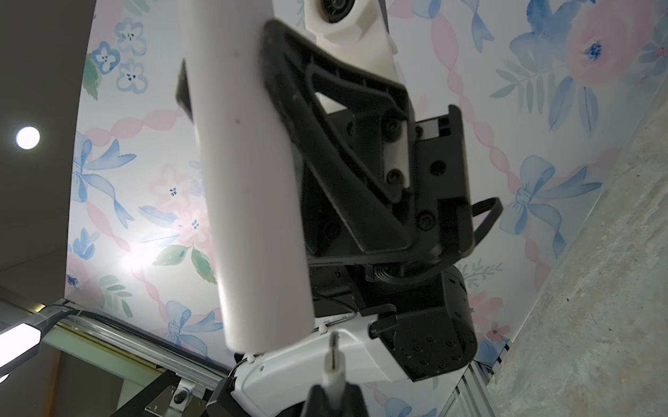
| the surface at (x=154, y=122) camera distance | 62 cm |
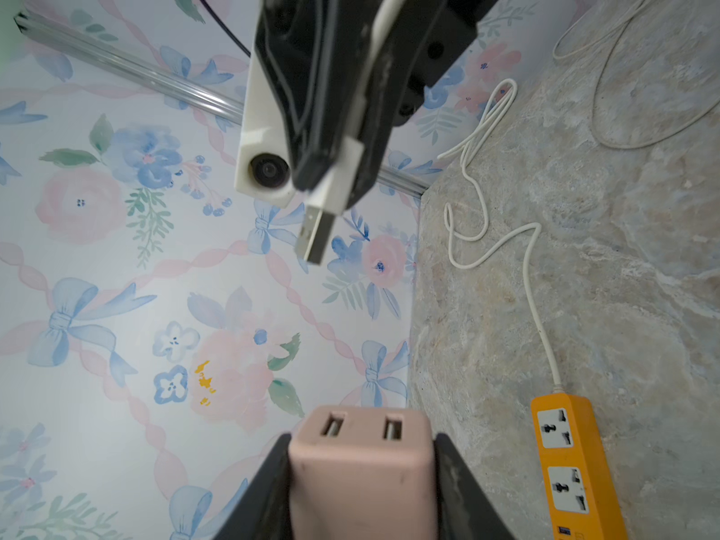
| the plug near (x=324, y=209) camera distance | 7 cm |
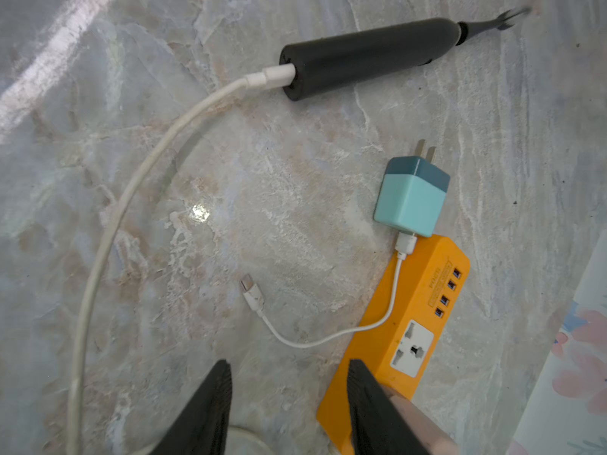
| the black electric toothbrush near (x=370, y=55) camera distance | 15 cm |
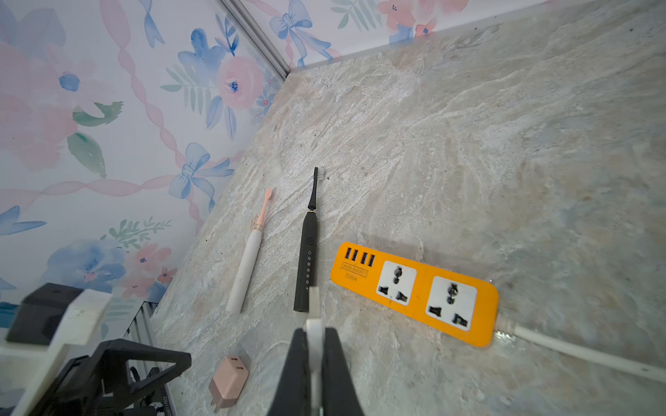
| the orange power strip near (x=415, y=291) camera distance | 22 cm |
